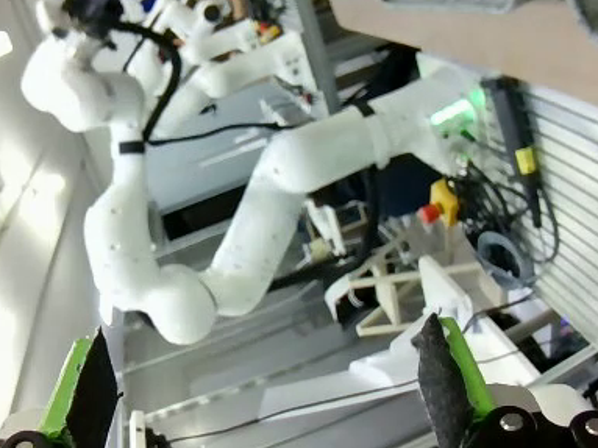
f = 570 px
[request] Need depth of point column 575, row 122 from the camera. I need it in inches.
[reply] Point column 575, row 122 sits about 28.8 in away.
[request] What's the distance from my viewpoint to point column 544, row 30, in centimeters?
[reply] Looks like 49.9 cm.
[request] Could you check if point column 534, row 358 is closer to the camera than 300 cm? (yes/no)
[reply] Yes.
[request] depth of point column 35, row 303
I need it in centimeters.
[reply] It's 320.6 cm away.
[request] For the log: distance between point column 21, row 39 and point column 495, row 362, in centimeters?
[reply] roughly 505.3 cm
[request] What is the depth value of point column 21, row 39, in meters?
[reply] Approximately 4.672 m.
